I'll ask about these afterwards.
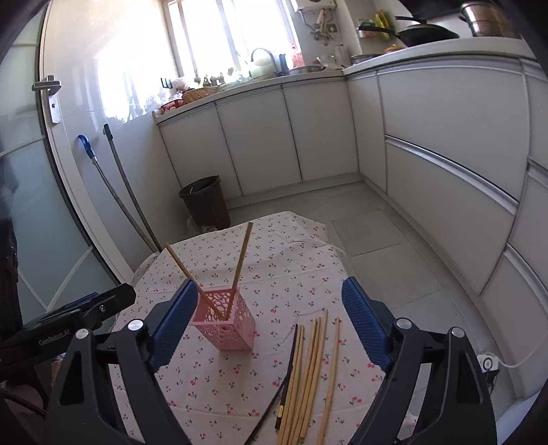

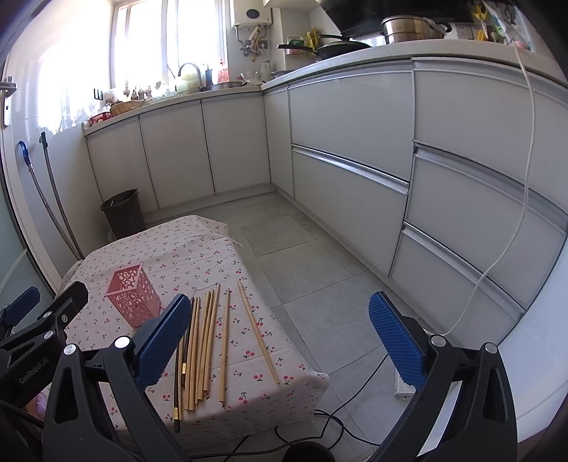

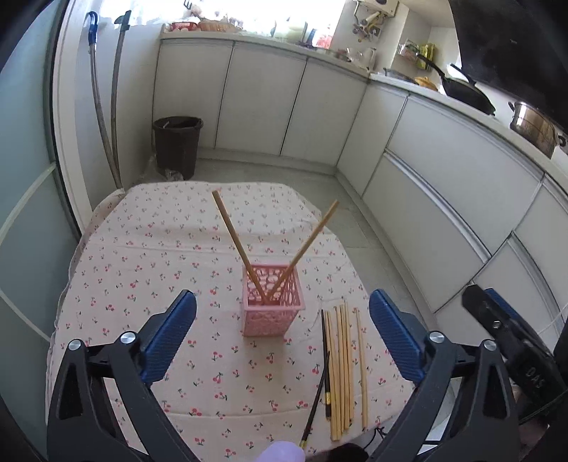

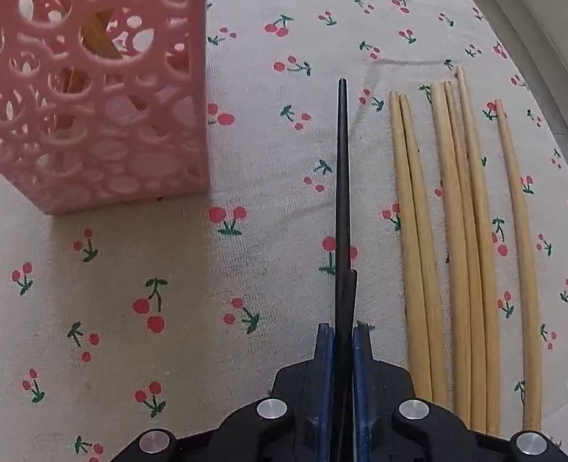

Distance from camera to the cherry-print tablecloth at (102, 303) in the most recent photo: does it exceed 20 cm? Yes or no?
No.
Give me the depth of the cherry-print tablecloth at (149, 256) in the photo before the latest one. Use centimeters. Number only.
36.7
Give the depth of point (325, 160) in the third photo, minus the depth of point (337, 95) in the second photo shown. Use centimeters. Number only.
76.6
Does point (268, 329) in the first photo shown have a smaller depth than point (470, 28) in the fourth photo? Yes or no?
No.
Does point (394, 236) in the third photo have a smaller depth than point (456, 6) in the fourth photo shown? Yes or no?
No.
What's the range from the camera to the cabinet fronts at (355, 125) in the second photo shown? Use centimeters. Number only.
60.0
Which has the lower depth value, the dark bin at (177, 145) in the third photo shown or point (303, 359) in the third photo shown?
point (303, 359) in the third photo shown
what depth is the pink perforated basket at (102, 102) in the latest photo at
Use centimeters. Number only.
7.6
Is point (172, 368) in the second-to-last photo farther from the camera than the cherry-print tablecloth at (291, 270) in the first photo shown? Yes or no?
No.
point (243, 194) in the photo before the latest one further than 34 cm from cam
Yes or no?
Yes.
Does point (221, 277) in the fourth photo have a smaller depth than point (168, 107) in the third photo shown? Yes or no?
Yes.
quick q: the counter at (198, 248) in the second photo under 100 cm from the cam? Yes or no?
Yes.
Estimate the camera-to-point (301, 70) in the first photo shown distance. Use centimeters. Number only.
110.6
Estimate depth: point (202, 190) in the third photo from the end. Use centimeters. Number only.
137.4
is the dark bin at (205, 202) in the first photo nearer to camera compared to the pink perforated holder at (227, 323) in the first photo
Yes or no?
No.
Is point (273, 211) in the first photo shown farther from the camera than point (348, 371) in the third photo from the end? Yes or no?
Yes.
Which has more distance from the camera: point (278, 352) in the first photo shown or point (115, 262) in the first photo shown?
point (115, 262) in the first photo shown
